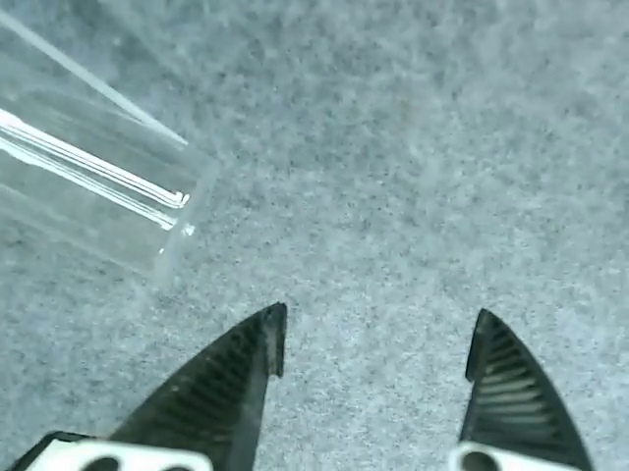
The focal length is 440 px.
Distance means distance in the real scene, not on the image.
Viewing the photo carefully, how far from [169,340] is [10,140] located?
0.09 meters

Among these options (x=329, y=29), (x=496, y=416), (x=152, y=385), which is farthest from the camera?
(x=152, y=385)

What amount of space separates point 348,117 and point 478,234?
0.212 ft

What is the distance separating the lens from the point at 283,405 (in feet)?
0.62

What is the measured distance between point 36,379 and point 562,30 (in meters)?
0.23

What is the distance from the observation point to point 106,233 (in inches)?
6.27

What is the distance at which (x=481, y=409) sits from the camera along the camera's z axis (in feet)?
0.29

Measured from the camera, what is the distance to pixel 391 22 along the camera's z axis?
0.458ft

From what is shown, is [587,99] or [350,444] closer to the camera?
[587,99]

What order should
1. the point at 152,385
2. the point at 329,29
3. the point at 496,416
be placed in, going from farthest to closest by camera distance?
the point at 152,385 > the point at 329,29 > the point at 496,416

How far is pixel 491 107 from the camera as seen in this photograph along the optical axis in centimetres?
14.9

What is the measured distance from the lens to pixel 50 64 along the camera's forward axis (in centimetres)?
14.0

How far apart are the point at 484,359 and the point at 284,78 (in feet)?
0.34

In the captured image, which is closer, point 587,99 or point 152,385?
point 587,99

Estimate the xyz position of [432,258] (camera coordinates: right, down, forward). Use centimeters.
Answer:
(4.1, 0.9, 16.8)

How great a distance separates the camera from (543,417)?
87mm

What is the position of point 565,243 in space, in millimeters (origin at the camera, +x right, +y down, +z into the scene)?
(90, 3, 167)

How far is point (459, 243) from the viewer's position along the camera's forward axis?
0.544 feet

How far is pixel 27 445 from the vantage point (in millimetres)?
187

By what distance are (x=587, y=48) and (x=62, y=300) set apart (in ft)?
0.67

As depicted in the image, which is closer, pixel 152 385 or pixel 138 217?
pixel 138 217

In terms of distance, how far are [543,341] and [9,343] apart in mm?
212

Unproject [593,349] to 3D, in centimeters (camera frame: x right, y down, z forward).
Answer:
(11.1, 4.7, 18.3)
